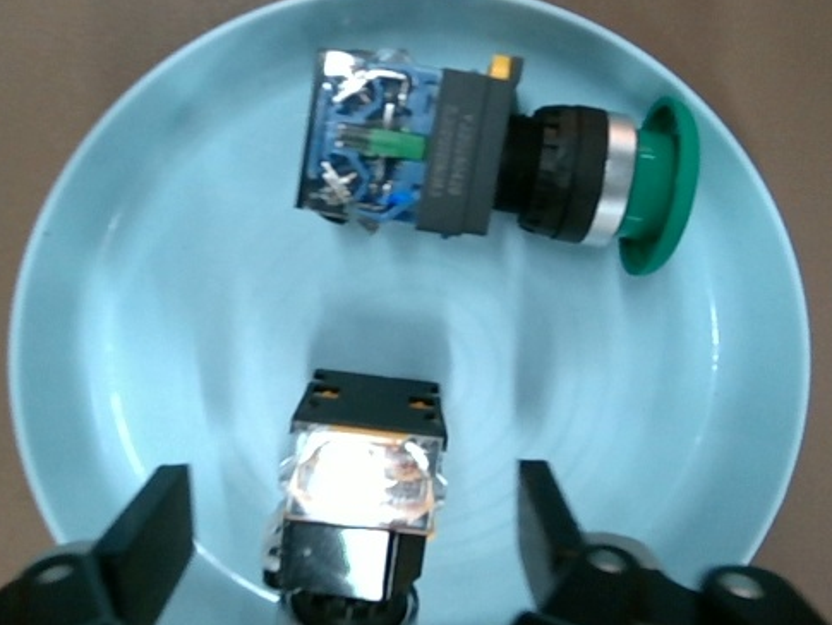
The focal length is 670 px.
**in gripper-cam coordinates, is the green-capped blue switch at pixel (479,157) an up move or a down move?**
up

**Would a move to the left bring the gripper in line with the green-capped blue switch at pixel (479,157)? Reply YES or NO.**
NO

**Up or down, and how much, to bring the fingers in line with the orange switch at pixel (362,418) in the wrist camera picture, in centimeters? Leave out the unit. Use signs: + is down.**
-2.3

